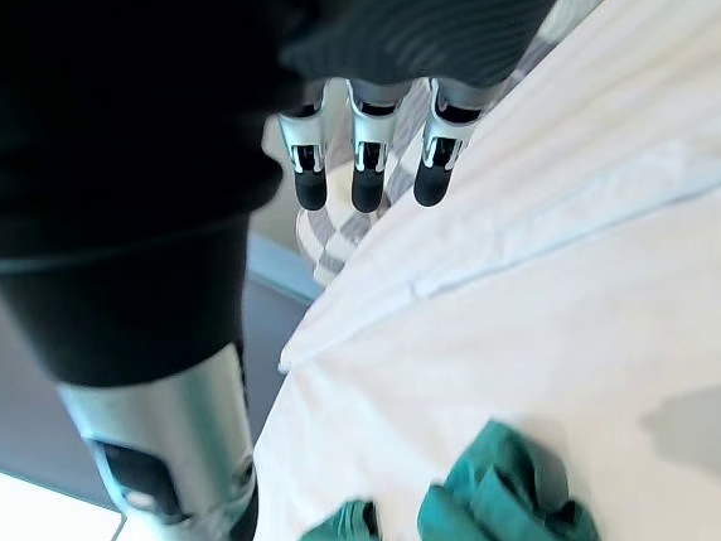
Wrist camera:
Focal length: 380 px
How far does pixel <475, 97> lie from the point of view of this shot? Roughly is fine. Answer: Pixel <475, 97> is at a depth of 0.11 m.
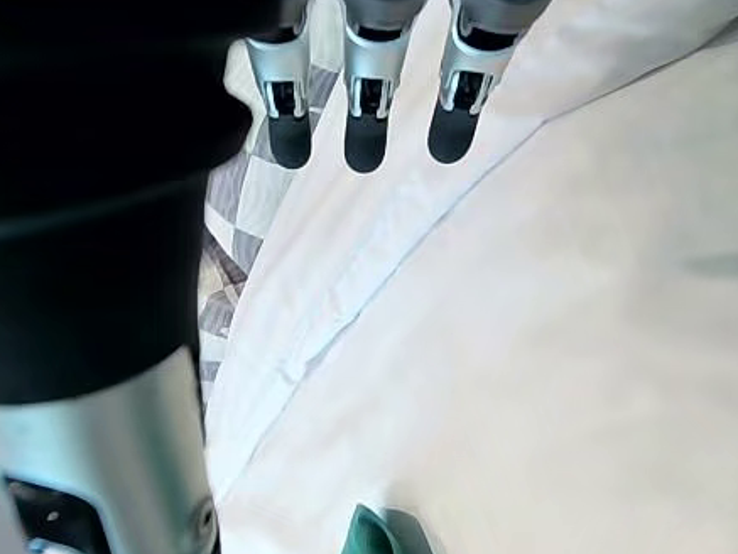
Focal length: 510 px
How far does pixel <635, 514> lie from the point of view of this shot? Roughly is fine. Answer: Pixel <635, 514> is at a depth of 0.19 m.
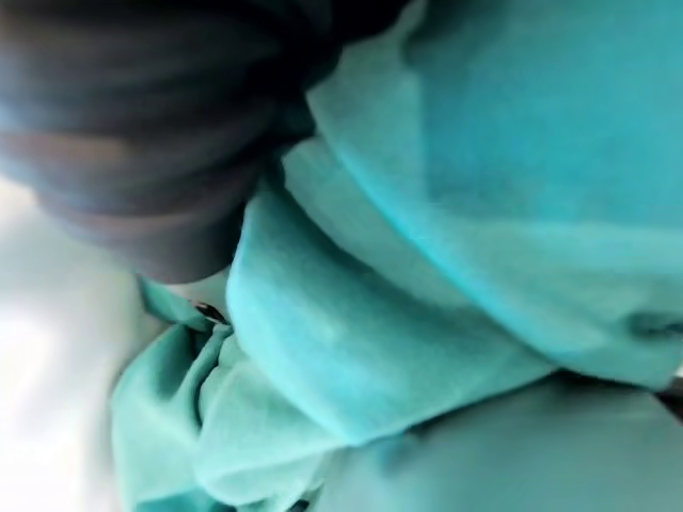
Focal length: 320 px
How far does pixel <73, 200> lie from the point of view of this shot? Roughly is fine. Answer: Pixel <73, 200> is at a depth of 0.07 m.
